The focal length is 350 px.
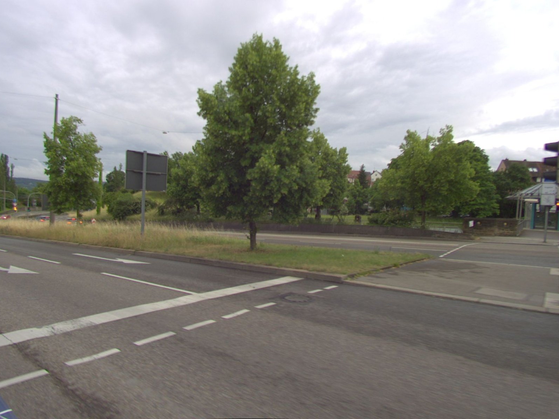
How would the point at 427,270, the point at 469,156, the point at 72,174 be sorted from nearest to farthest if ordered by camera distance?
the point at 427,270
the point at 72,174
the point at 469,156

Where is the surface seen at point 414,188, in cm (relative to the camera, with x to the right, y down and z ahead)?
(1083, -163, 2909)

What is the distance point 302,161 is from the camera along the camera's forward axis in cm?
1279

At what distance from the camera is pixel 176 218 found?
165 ft

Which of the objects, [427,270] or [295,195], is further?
[295,195]

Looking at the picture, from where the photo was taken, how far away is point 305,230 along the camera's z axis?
35.5m

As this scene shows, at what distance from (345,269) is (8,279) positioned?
8614mm

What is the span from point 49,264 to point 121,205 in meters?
51.0

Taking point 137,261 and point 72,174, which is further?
point 72,174

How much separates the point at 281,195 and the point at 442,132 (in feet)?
74.5

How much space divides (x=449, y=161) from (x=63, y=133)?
28.0m

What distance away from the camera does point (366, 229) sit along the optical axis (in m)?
31.7

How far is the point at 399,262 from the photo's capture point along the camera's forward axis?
40.2ft

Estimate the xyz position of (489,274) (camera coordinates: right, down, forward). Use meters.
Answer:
(6.32, 1.92, 11.09)

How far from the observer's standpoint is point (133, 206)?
58.4 m

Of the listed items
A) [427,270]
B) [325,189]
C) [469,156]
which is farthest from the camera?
[469,156]

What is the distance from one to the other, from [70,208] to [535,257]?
86.6ft

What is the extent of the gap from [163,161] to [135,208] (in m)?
45.3

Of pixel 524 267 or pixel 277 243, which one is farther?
pixel 277 243

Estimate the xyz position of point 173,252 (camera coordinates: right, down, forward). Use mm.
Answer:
(-4381, 1721, 14140)

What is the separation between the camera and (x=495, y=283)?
30.4ft

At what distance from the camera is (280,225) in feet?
44.8

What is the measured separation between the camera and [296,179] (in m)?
11.8
